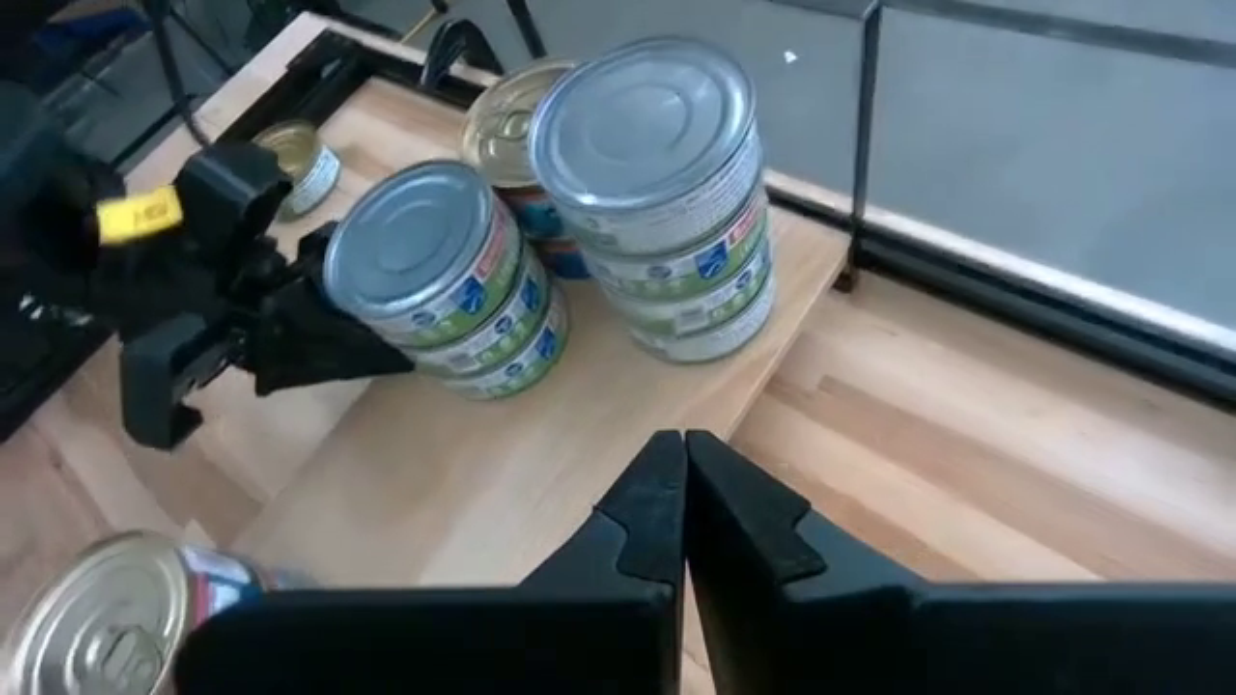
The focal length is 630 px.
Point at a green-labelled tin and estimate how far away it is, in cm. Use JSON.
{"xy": [491, 346], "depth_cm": 29.1}
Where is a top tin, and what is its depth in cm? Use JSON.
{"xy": [642, 124], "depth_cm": 23.0}
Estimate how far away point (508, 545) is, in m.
0.302
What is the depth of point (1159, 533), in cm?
27.4
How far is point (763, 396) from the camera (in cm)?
35.2
